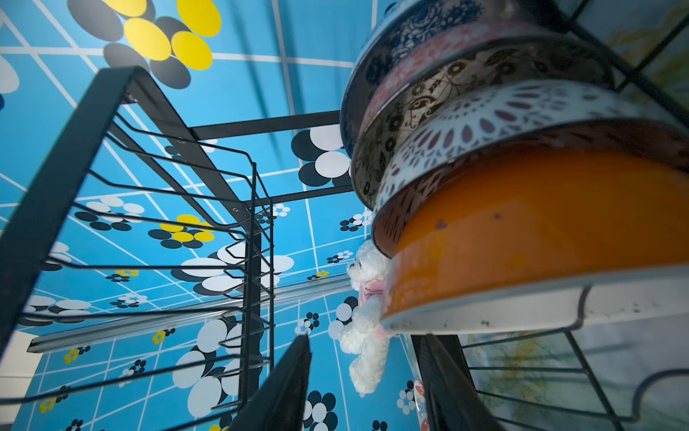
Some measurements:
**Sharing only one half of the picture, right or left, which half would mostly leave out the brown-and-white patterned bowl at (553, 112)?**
left

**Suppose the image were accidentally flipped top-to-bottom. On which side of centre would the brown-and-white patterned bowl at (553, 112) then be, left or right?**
right

